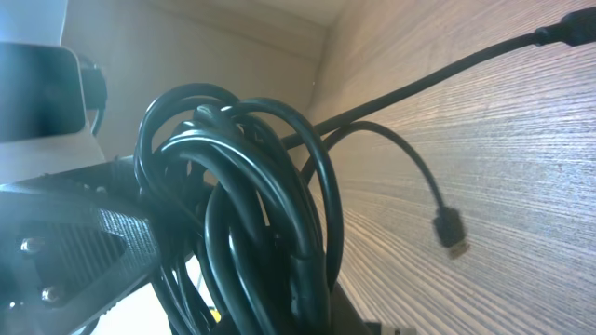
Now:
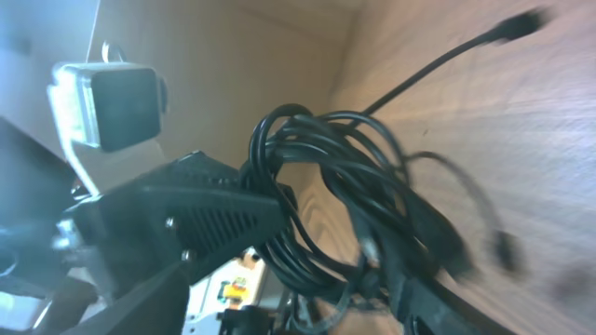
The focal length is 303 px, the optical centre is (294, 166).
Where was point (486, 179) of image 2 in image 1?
[472, 188]
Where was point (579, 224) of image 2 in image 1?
[574, 234]
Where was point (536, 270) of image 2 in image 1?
[534, 285]
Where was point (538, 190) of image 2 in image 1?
[527, 198]
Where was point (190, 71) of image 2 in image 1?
[164, 89]
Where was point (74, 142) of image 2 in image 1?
out of view
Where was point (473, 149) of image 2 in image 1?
[456, 158]
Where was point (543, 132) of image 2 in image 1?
[526, 137]
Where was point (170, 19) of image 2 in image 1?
[142, 37]
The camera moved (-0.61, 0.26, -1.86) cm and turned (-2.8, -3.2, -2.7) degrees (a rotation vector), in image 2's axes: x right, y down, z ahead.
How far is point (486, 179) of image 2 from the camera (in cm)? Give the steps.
In image 1: (472, 188)
Lens distortion: small
Corrected for the turn = (472, 188) rotated by (2.8, 3.2, 2.7) degrees = (494, 183)
Shift in x = 494 - 486 = 8 px, too small to triangulate
Depth by eye ≈ 25.6 cm
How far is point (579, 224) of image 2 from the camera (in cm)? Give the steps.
In image 1: (574, 234)
Lens distortion: small
Corrected for the turn = (574, 234) rotated by (2.8, 3.2, 2.7) degrees = (600, 236)
Shift in x = 600 - 579 = 21 px
Pixels from centre = 600 - 294 = 306 px
Depth = (focal length × move right - pixels from centre × move ahead) / shift = (303 × (-0.61) - 306 × (-1.86)) / 21 = (-184.83 - (-569.16)) / 21 = 384.33 / 21 = 18.3 cm
